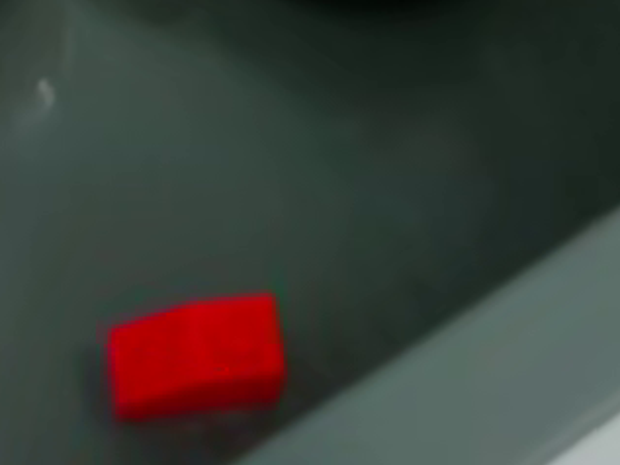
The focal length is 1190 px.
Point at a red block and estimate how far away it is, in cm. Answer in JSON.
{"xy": [196, 356], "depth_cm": 21.6}
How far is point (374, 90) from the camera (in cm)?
25.8
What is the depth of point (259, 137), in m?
0.253
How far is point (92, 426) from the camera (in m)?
0.231
